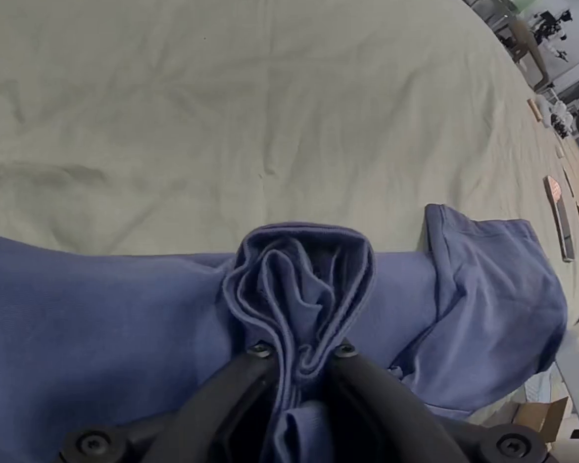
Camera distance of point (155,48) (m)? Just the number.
0.136
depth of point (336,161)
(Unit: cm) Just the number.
17.0
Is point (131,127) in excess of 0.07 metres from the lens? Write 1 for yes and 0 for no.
1
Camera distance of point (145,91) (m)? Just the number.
0.128
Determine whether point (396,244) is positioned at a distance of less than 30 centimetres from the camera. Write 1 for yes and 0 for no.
1
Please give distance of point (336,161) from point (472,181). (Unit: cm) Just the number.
16.9
